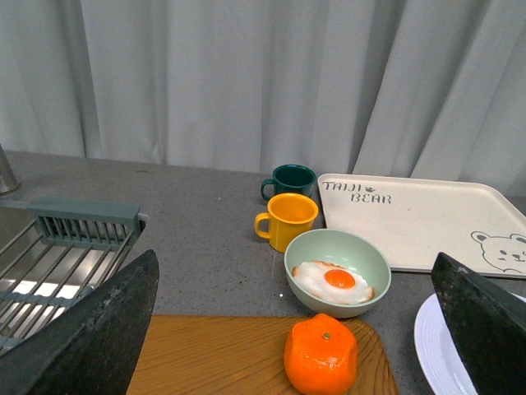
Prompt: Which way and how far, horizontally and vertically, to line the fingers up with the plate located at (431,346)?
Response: Right: 17.3 cm, down: 24.4 cm.

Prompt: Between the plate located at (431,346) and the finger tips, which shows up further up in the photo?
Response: The finger tips.

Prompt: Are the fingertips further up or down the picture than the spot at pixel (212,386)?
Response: Up.

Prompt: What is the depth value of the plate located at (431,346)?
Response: About 35.2 cm.

